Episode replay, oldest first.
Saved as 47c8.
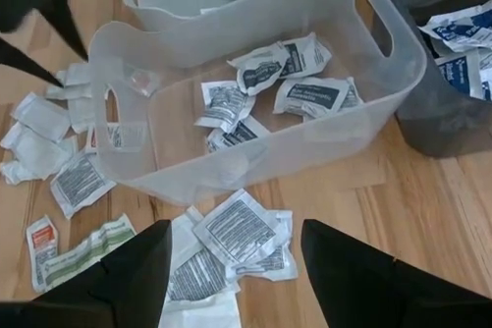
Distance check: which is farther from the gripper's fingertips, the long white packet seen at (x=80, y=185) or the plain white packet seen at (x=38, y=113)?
The plain white packet.
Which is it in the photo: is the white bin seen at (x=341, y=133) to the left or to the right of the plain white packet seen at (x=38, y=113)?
Right.
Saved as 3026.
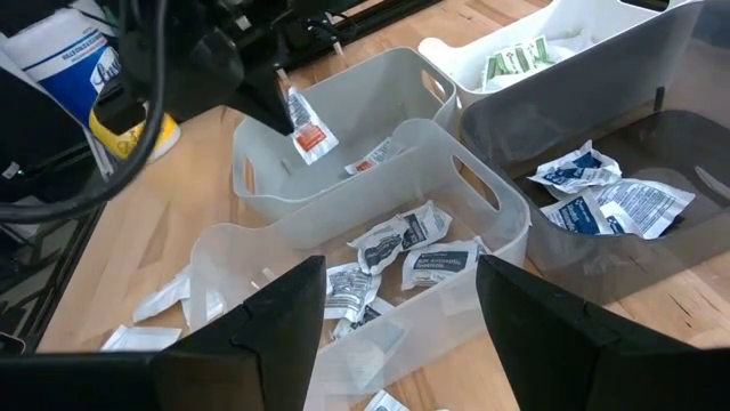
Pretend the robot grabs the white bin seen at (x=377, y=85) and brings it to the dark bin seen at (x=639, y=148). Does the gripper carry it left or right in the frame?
Right.
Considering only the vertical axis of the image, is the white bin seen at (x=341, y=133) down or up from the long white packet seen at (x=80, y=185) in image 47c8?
Up.
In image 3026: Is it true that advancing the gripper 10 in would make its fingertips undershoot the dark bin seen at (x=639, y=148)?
No.
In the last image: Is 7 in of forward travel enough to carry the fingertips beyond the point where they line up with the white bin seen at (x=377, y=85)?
No.
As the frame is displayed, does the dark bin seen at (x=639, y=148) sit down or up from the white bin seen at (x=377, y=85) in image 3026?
Down.
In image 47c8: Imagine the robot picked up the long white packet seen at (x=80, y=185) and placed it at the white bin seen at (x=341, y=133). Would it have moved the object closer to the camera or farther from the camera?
Closer.
